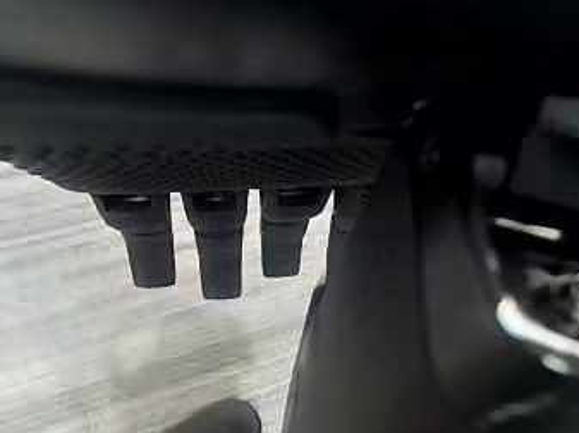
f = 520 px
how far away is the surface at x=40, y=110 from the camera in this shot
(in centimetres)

6.3 cm

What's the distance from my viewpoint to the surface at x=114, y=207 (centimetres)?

11.1 cm

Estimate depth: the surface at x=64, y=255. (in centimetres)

54.8 cm

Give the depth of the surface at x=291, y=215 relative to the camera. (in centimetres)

12.1 cm

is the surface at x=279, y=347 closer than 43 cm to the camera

no

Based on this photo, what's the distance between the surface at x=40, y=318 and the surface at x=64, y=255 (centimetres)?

7.1 cm

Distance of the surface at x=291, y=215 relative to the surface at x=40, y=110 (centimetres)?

6.7 cm

